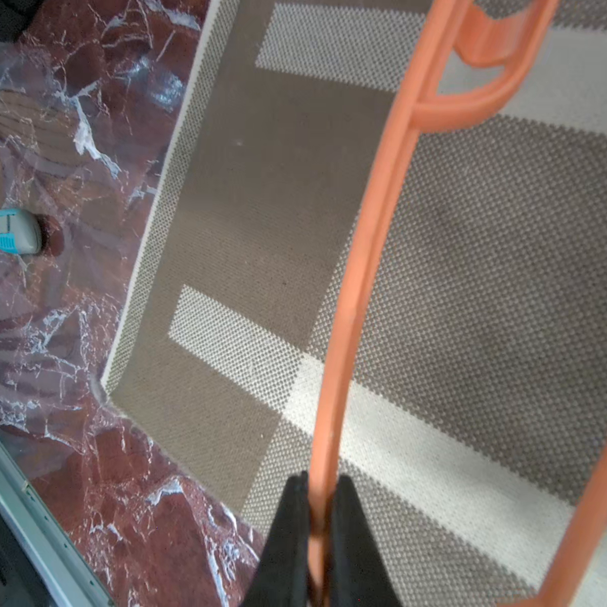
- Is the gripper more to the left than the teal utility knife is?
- No.
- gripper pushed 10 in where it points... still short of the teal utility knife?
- No.
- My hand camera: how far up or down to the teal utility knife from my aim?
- Up: 0.5 in.
